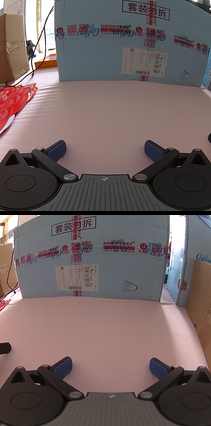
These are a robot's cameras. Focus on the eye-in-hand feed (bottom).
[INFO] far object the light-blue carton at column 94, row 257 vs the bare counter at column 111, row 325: light-blue carton
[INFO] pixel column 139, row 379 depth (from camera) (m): 0.126
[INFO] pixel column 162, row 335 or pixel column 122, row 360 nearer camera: pixel column 122, row 360
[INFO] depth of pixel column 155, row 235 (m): 0.213
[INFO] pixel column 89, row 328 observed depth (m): 0.214
